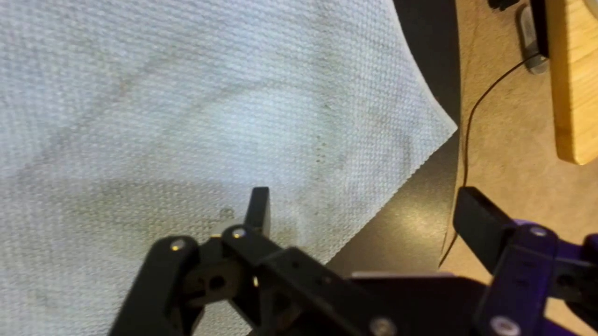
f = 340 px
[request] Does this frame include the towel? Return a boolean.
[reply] True
